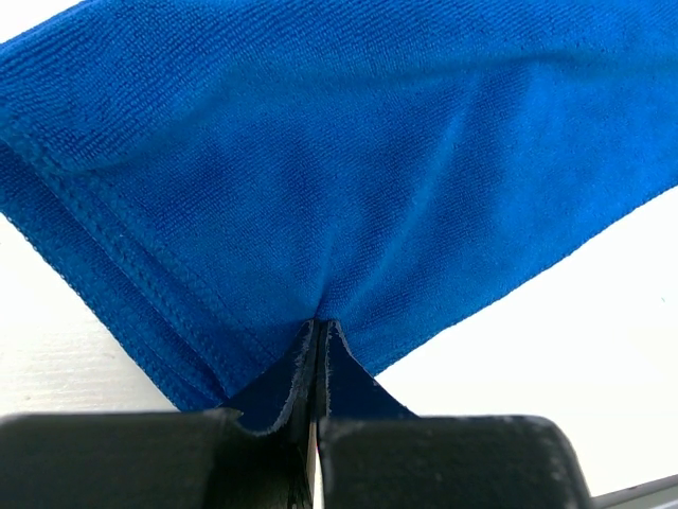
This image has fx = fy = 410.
**For alignment with the blue cloth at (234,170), is a rightward move of the end effector required?
[A] No
[B] Yes**
A

**Along the gripper's forward direction, how far do the fingertips have left to the blue cloth?
[A] 4 centimeters
[B] 2 centimeters**
B

